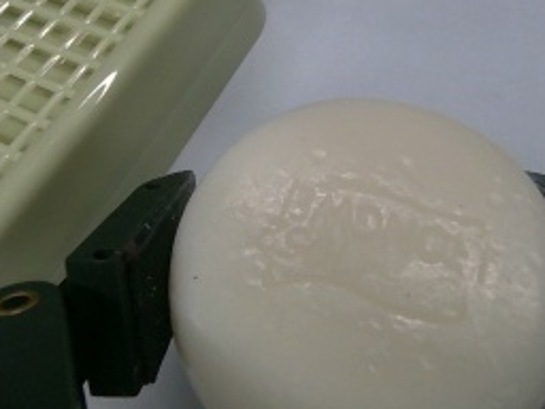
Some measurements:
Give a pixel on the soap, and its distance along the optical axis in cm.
(367, 273), 6.4 centimetres
